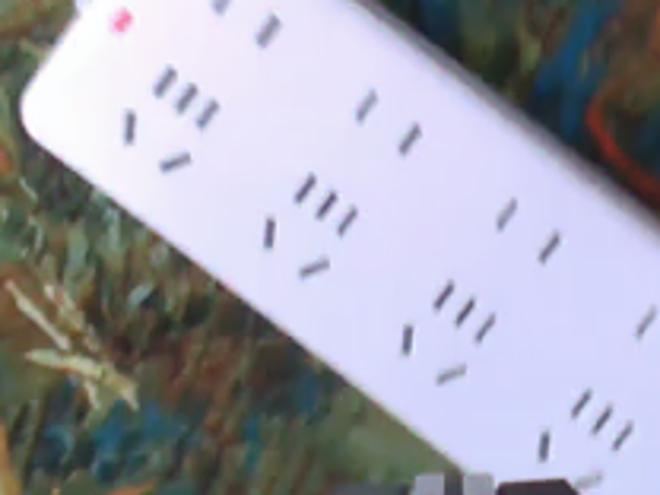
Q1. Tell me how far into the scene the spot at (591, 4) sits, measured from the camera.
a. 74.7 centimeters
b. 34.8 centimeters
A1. b.

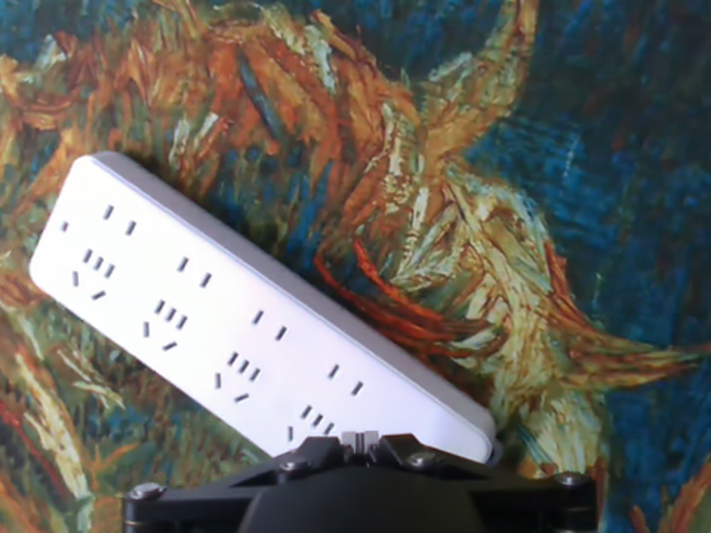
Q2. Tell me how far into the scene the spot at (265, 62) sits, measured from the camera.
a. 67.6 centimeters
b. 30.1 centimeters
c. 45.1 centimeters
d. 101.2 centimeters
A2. b.

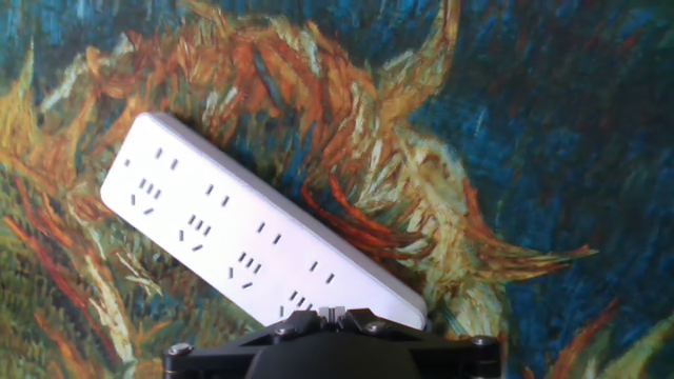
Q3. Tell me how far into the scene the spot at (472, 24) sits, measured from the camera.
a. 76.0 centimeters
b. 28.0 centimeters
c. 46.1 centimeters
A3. b.

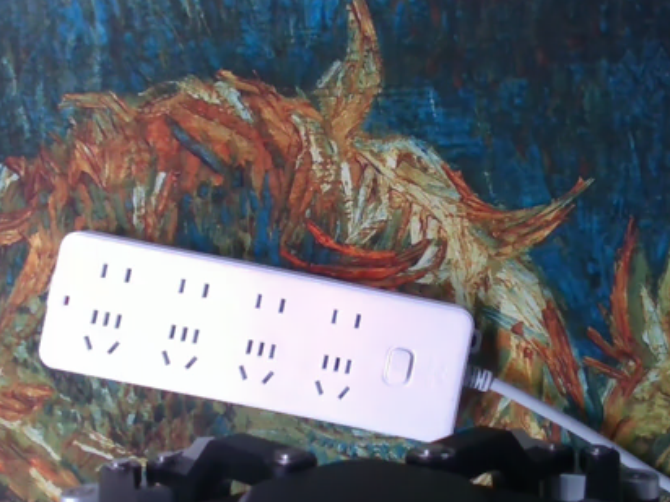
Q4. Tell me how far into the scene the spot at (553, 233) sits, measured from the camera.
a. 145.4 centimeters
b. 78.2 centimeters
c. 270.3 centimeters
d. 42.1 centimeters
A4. d.

